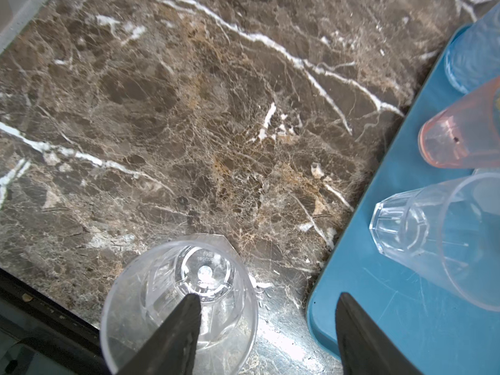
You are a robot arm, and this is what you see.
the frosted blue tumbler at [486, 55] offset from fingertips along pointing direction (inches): 6.9
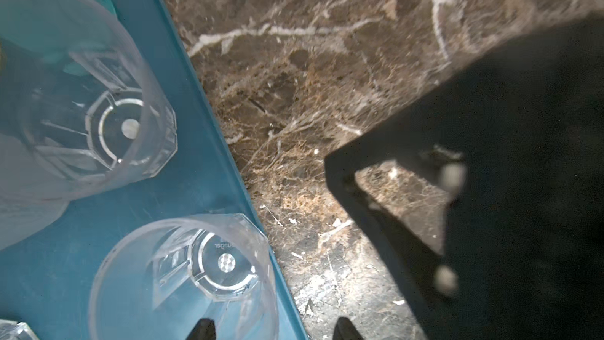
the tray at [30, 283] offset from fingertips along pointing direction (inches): 3.3
